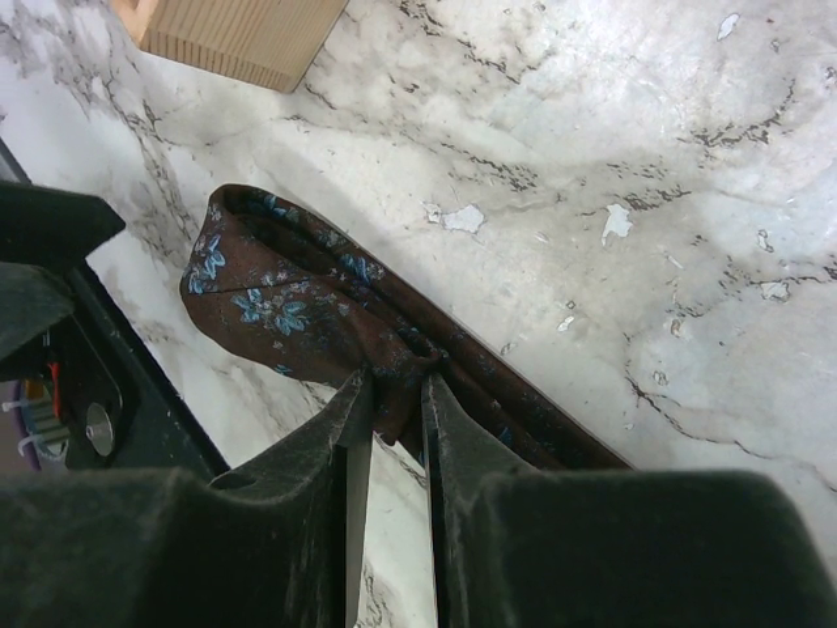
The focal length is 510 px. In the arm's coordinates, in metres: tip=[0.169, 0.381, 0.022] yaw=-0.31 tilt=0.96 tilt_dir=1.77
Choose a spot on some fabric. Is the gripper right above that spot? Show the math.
Fabric: at (277, 287)
Spot straight below the gripper: (402, 384)
Gap right in the picture ≈ -0.022 m
Gap up in the picture ≈ 0.030 m
Picture right, in the arm's axes = (cos(yaw), sin(yaw)) = (cos(-0.31), sin(-0.31)) = (0.952, -0.305)
Picture up, in the arm's axes = (-sin(yaw), cos(yaw)) = (0.305, 0.952)
Move = gap right · picture right + gap up · picture up = -0.022 · (0.952, -0.305) + 0.030 · (0.305, 0.952) = (-0.012, 0.035) m
Goal = tip + move = (0.169, 0.381) + (-0.012, 0.035) = (0.157, 0.416) m
Length of the move = √((-0.012)² + 0.035²) = 0.037 m
Lined up (within 0.02 m)? 0.037 ≥ 0.02, so no
